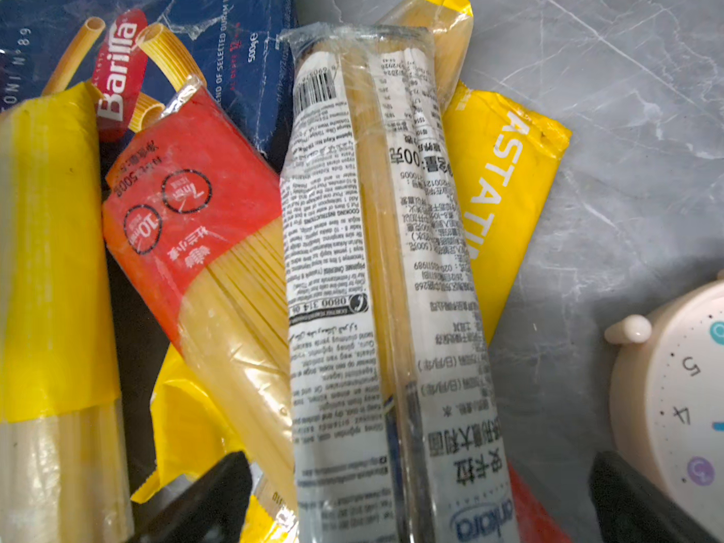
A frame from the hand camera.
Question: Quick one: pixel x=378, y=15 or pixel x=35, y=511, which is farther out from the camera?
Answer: pixel x=378, y=15

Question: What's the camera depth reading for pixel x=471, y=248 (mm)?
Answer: 178mm

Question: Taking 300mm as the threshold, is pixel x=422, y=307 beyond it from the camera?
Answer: no

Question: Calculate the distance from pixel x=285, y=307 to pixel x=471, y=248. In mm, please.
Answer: 96mm

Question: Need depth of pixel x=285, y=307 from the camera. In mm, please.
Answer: 156mm

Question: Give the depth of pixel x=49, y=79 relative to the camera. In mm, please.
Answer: 252mm

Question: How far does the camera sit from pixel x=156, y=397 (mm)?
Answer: 176mm

